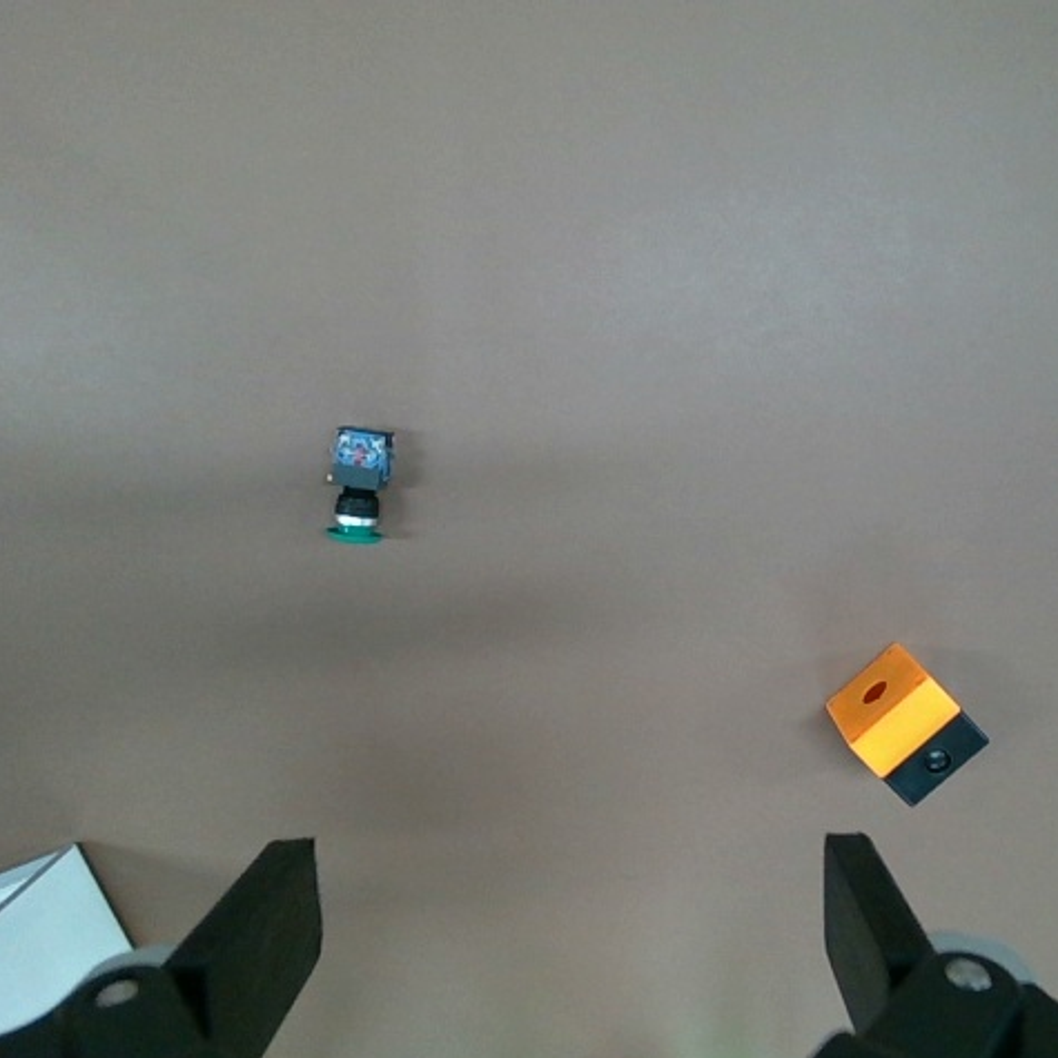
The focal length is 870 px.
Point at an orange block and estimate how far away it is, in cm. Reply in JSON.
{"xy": [894, 707], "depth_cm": 57.3}
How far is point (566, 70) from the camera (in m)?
0.557
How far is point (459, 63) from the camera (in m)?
0.556
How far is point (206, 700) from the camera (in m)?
0.644
